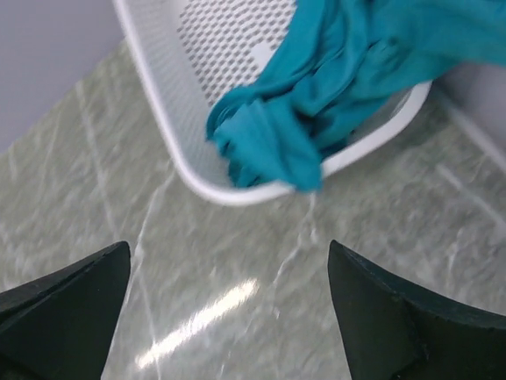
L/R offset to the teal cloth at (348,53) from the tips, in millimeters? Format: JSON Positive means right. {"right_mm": 96}
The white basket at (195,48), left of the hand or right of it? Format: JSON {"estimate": "left"}
